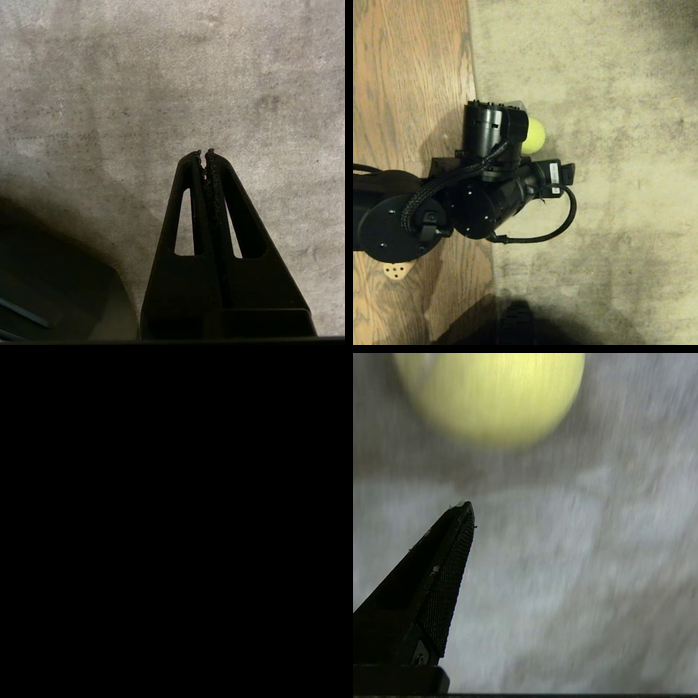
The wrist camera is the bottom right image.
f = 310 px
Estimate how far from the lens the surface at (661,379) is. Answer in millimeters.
~206 millimeters
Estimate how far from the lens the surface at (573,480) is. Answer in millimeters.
~235 millimeters
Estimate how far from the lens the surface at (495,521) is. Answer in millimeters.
~231 millimeters
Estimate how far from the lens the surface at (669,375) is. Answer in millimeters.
~199 millimeters
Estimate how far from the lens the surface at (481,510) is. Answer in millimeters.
~222 millimeters
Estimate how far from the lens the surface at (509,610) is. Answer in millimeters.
~291 millimeters
